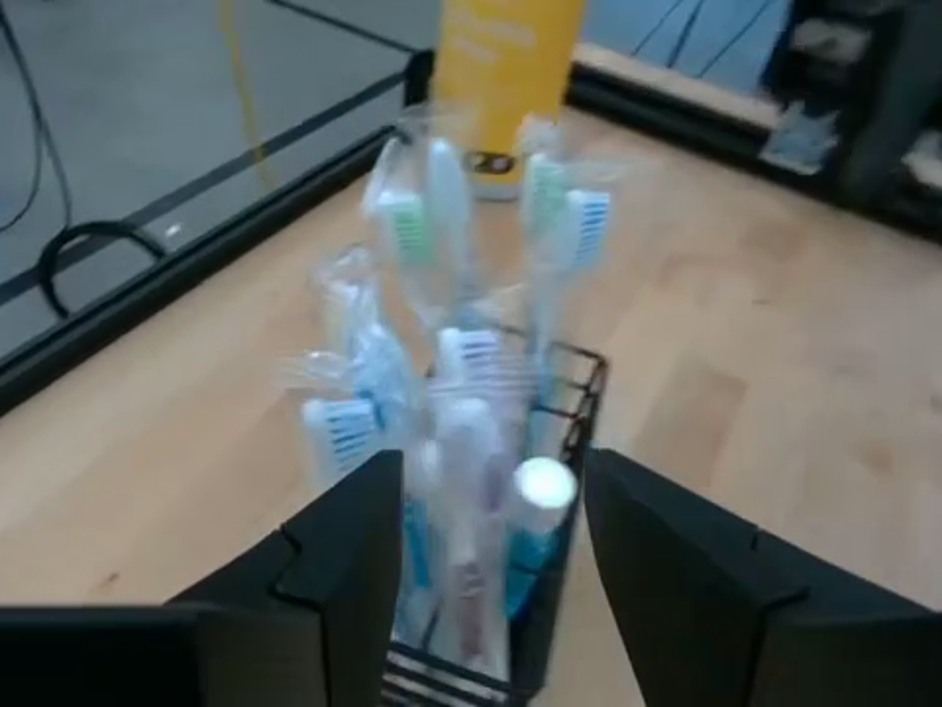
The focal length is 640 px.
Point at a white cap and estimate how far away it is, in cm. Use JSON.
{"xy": [542, 478], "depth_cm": 23.8}
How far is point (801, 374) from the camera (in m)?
0.435
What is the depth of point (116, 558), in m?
0.305
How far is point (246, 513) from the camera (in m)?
0.328
